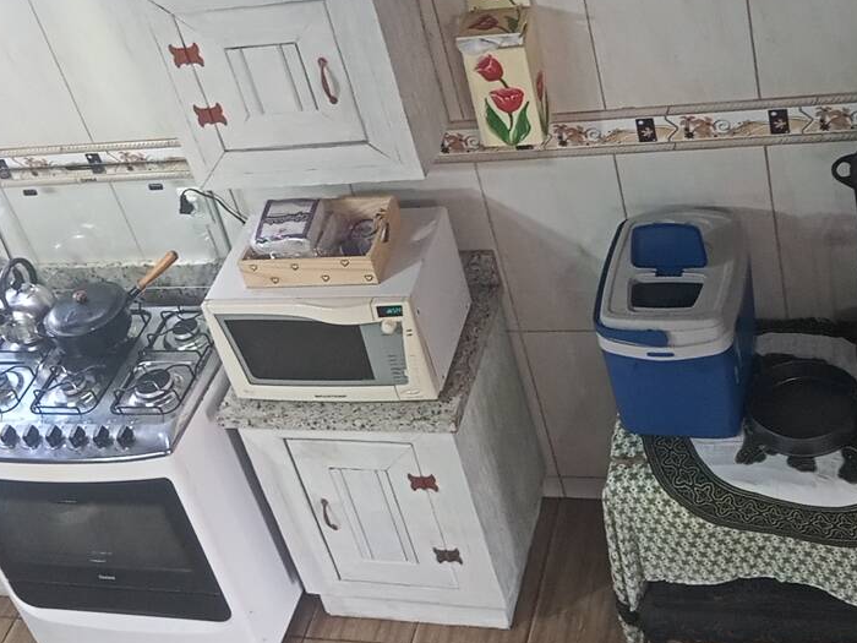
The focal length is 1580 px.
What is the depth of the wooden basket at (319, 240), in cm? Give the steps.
Edges: (243, 248), (394, 241)
True size ≈ 38.0 cm
Size in pixels = √((394 − 243)² + (248 − 241)²) = 151 px
Depth = focal length × true size / size in pixels = 1580 × 38.0 / 151 = 397.6 cm
